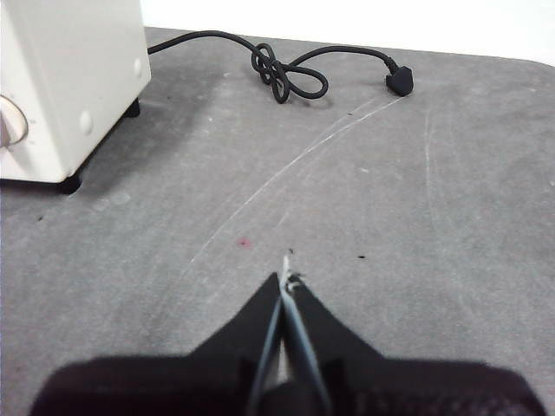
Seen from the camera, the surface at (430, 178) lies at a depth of 37.4 centimeters.
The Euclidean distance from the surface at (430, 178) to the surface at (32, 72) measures 32.8 centimeters.
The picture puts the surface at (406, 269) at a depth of 28.1 centimeters.
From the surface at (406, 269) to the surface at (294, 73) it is 37.0 centimeters.
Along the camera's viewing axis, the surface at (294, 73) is 55.7 centimeters out.
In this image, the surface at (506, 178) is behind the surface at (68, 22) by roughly 11.1 centimeters.
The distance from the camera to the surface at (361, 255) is 29.0 centimeters.
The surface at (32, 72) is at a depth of 24.1 centimeters.
